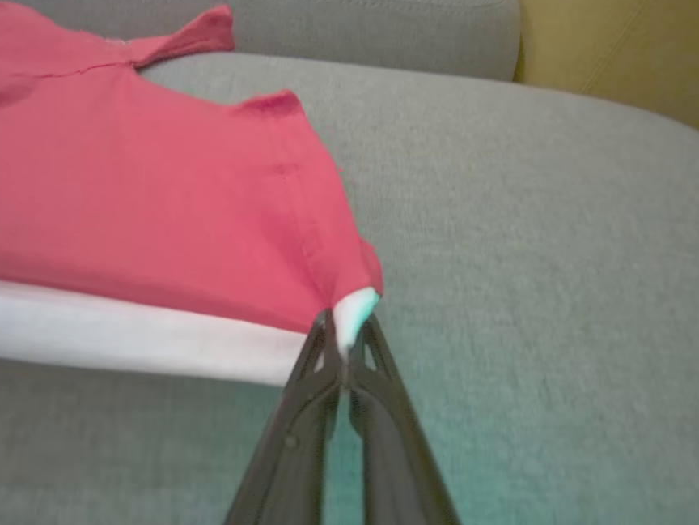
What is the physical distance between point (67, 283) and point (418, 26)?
1.199 feet

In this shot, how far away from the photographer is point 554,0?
38.5 centimetres

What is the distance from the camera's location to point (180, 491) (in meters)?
0.108

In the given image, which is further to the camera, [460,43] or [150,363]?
[460,43]

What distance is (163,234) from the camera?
0.139m

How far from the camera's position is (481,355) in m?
0.145

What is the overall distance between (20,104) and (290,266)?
0.152 m

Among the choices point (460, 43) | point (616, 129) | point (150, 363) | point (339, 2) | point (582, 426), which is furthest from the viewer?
point (460, 43)

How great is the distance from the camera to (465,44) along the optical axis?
1.291ft

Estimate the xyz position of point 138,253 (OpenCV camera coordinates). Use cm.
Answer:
(-7.1, -0.3, 13.3)

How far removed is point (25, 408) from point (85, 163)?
0.308 ft

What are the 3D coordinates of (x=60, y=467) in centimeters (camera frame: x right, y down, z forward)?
(-8.2, 5.8, 10.6)

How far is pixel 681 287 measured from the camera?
0.181 metres

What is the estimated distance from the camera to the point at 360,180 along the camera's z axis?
0.183 meters

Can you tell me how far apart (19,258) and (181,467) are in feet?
0.281

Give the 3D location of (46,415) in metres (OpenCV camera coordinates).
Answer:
(-0.090, 0.045, 0.112)

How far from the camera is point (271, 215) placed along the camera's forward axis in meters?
0.146

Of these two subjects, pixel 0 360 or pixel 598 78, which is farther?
pixel 598 78

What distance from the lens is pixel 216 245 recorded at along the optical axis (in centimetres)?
13.8

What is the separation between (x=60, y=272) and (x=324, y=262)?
0.279ft

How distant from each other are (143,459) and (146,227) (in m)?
0.077

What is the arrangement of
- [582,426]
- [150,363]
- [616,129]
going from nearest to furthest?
[150,363] → [582,426] → [616,129]
